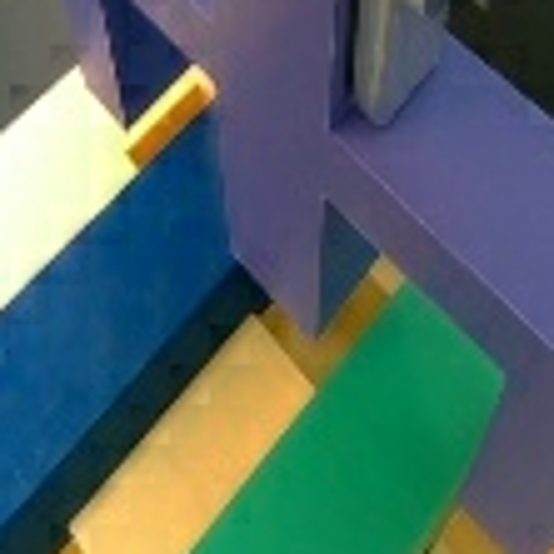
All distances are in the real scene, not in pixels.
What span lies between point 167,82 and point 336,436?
95 millimetres

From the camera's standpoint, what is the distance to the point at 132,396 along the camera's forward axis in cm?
20.9

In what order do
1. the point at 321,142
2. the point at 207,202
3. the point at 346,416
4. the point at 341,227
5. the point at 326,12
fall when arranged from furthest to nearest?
the point at 207,202 > the point at 346,416 > the point at 341,227 > the point at 321,142 > the point at 326,12

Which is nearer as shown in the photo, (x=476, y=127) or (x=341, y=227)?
(x=476, y=127)

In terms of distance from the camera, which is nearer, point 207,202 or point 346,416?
point 346,416

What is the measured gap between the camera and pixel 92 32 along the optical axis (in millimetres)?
211

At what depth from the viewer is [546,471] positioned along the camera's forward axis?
0.153 meters

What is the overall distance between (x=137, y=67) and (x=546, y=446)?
0.447 ft

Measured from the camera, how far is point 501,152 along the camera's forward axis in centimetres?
14.4

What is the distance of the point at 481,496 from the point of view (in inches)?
7.07

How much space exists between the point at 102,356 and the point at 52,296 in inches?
0.78

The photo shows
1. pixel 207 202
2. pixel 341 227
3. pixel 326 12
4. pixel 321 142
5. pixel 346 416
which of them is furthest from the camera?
pixel 207 202

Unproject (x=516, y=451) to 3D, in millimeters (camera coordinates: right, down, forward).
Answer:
(47, 26, 158)

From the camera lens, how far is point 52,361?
206 mm

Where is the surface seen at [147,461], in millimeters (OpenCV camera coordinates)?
(-36, 38, 223)

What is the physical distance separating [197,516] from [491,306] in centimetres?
11.0

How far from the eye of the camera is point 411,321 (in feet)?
0.686

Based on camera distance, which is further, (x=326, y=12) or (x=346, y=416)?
(x=346, y=416)

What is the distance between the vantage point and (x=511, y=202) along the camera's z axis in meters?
0.140

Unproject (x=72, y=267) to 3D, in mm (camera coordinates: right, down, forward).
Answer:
(-56, -2, 215)

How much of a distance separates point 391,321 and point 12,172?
0.442 ft

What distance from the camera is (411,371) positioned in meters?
0.204

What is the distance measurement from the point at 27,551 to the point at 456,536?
0.394 feet
